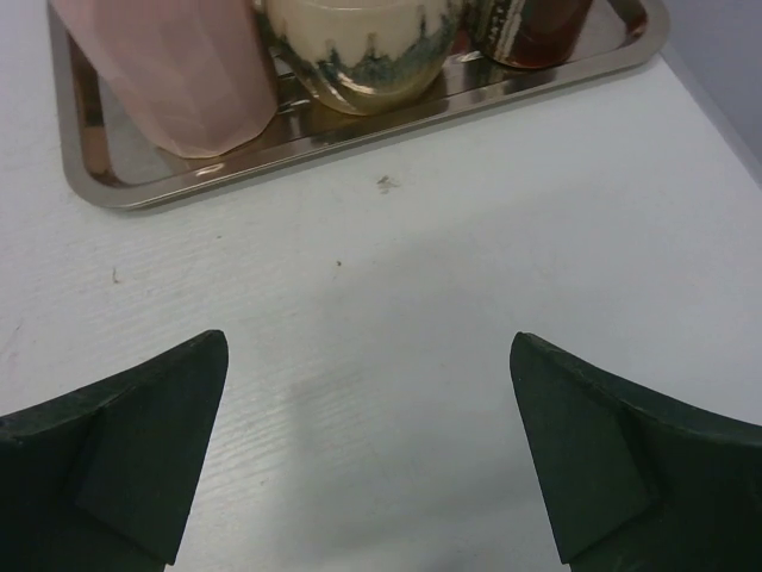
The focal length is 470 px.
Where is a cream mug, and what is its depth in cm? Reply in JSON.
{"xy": [357, 54], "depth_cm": 21.3}
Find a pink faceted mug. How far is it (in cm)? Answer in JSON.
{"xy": [173, 72], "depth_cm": 20.2}
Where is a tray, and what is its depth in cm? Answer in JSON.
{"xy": [357, 129], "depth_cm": 25.1}
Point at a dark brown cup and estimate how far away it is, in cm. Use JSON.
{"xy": [530, 30], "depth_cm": 25.0}
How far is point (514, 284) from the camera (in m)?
0.224
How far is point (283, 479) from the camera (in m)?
0.196
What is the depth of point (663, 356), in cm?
20.9
